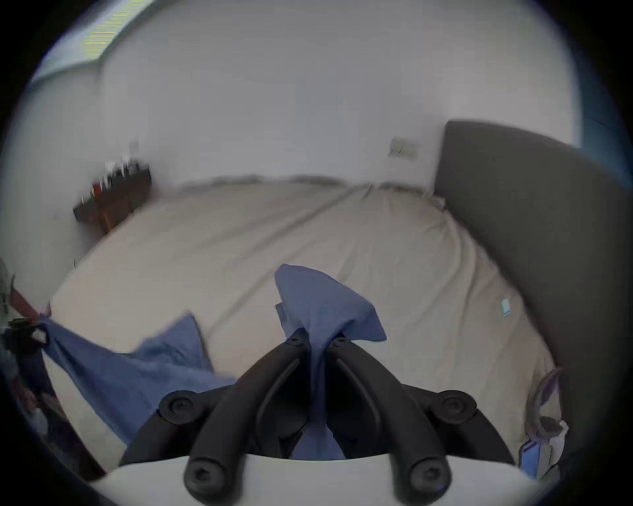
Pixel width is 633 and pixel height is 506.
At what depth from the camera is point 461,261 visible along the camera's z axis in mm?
500

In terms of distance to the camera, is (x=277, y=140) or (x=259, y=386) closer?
(x=259, y=386)

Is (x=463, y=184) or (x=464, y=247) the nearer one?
(x=464, y=247)

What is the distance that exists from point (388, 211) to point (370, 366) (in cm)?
79.6

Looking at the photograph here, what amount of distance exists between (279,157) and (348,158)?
42.7 cm

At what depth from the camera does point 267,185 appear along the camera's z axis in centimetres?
105.9

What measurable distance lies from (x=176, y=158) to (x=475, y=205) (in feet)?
6.318

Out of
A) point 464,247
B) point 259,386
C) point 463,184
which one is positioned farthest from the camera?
point 463,184

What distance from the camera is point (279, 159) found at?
1072 mm

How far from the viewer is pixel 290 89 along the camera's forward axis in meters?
0.791

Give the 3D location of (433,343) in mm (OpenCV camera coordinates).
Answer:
(238, 183, 304)

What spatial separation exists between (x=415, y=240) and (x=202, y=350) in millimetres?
685

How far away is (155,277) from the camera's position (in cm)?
44.2

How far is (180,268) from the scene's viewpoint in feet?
1.574

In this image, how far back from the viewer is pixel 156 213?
843mm

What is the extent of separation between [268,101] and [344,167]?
62.5cm

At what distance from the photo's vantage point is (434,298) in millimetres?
395

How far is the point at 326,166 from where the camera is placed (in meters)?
1.074

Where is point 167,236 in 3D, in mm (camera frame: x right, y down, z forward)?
(-628, -74, 631)

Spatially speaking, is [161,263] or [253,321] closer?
[253,321]

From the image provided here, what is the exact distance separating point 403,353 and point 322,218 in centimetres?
54.1

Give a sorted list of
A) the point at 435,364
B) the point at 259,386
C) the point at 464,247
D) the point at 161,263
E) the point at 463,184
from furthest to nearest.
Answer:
1. the point at 463,184
2. the point at 464,247
3. the point at 161,263
4. the point at 435,364
5. the point at 259,386

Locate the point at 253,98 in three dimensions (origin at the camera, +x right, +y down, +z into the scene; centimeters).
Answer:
(-38.0, -93.1, 82.9)
